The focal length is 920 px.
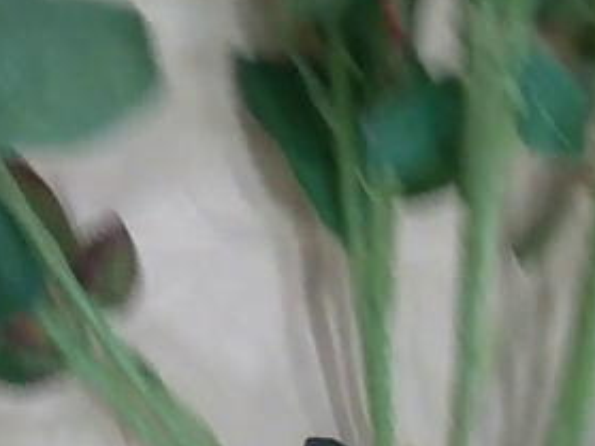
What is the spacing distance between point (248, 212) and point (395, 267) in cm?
5.1

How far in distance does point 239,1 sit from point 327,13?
21 mm

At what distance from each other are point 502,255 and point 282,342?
80 mm

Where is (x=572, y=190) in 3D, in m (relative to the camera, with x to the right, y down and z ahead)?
(0.081, -0.008, 0.307)

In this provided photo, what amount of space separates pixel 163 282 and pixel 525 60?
0.10 m

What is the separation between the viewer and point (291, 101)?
24.5cm

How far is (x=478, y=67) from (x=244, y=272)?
7.3 cm

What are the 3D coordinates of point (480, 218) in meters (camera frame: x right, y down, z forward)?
(0.046, 0.000, 0.256)

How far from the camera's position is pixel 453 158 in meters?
0.25

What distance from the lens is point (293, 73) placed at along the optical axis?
24.6 centimetres

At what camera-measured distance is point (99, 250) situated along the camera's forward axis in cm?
21.4

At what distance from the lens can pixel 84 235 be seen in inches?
8.36

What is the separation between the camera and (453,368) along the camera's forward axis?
0.28m

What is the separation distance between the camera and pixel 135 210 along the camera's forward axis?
221 mm

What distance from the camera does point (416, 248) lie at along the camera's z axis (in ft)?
0.89

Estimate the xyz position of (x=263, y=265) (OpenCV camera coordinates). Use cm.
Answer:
(-0.9, 1.1, 24.3)

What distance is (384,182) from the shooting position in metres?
0.25

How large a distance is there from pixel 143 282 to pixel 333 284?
0.187 feet
